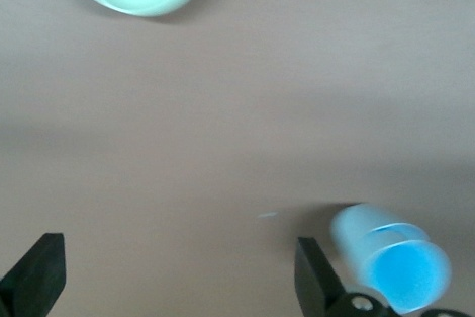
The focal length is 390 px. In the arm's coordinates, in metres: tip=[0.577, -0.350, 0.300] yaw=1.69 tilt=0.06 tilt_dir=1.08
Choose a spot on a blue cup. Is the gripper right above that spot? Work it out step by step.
Blue cup: at (391, 257)
Spot straight below the gripper: (184, 130)
Error right in the image ≈ 0.218 m
Error up in the image ≈ -0.131 m
Image right, in the arm's axes = (cos(yaw), sin(yaw)) = (cos(1.69), sin(1.69)) = (-0.119, 0.993)
Image up, in the arm's axes = (-sin(yaw), cos(yaw)) = (-0.993, -0.119)
Move = error right × image right + error up × image up = 0.218 × (-0.119, 0.993) + (-0.131) × (-0.993, -0.119) = (0.104, 0.232) m
New position = tip + move = (0.577, -0.350) + (0.104, 0.232) = (0.681, -0.118) m
Length of the move = √(0.104² + 0.232²) = 0.254 m
Lined up (within 0.02 m)? 0.254 ≥ 0.02, so no
